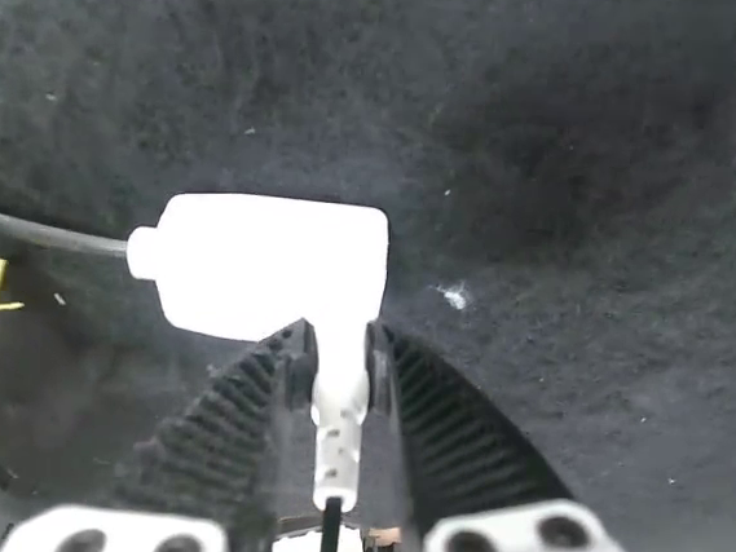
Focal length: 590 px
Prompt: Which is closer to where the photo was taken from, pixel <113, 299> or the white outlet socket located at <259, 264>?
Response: The white outlet socket located at <259, 264>.

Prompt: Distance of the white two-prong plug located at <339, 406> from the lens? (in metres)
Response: 0.121 metres.

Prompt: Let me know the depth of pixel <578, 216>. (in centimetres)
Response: 12.7 centimetres.

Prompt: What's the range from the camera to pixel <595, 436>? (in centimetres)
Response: 19.0 centimetres.

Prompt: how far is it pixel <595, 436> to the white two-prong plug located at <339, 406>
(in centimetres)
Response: 10.7 centimetres.

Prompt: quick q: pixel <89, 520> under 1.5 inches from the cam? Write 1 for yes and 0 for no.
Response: 0

